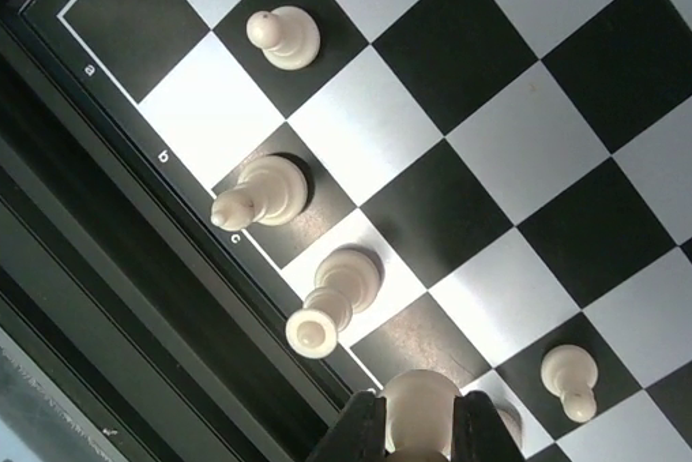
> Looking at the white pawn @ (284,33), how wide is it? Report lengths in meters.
0.015 meters
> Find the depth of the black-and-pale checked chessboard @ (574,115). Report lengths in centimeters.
14.0 centimeters
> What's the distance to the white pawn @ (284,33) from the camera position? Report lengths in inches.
4.9 inches
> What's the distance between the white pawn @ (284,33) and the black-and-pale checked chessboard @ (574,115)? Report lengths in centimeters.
7.6 centimeters
